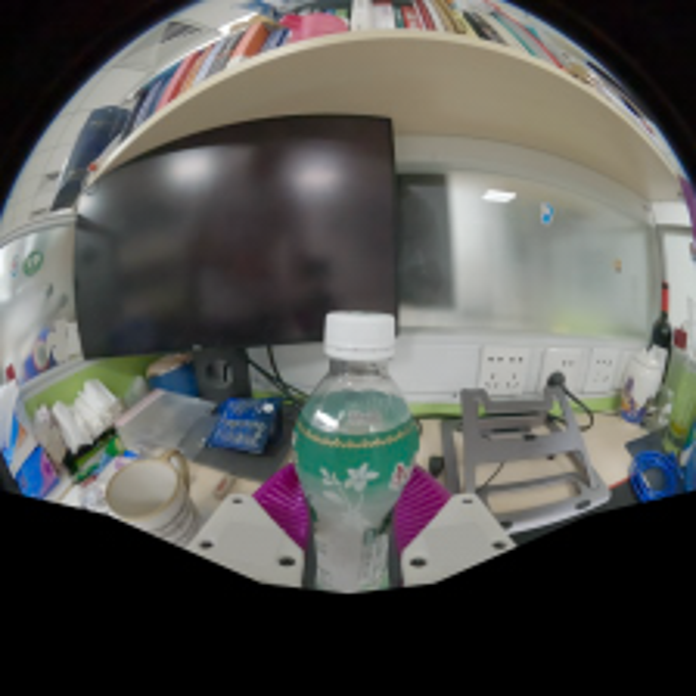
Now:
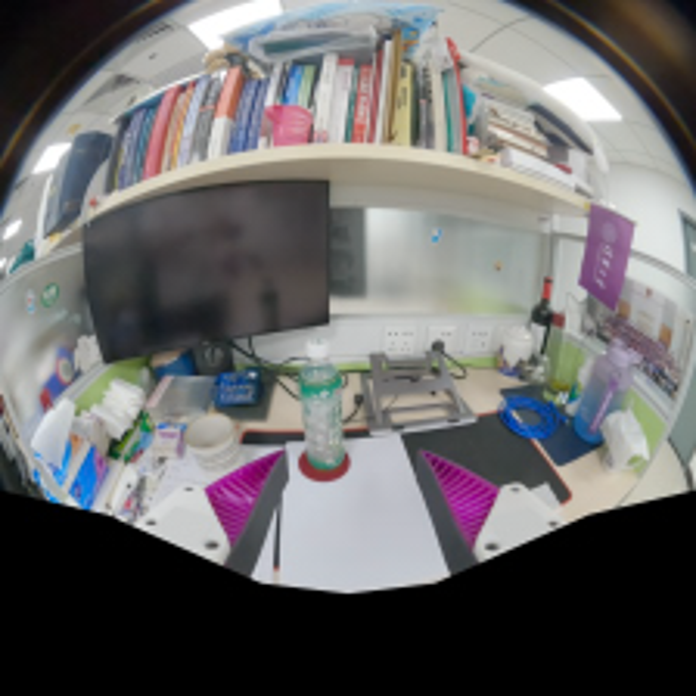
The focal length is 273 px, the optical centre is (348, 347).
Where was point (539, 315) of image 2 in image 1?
[659, 334]
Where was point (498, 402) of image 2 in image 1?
[628, 463]
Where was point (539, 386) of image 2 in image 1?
[659, 434]
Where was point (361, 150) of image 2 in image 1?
[420, 34]
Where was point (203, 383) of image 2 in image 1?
[196, 409]
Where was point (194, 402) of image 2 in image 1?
[174, 432]
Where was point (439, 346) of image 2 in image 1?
[559, 380]
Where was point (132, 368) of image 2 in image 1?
[121, 372]
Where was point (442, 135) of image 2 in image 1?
[523, 54]
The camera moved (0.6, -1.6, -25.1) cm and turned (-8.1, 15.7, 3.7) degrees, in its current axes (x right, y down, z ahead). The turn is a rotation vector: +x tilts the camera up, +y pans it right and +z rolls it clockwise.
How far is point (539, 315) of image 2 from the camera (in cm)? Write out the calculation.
In image 1: (659, 334)
Lens distortion: too large to triangulate
Depth ≈ 62.3 cm
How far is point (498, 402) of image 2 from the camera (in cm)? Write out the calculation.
In image 1: (628, 463)
Lens distortion: too large to triangulate
Depth ≈ 56.8 cm
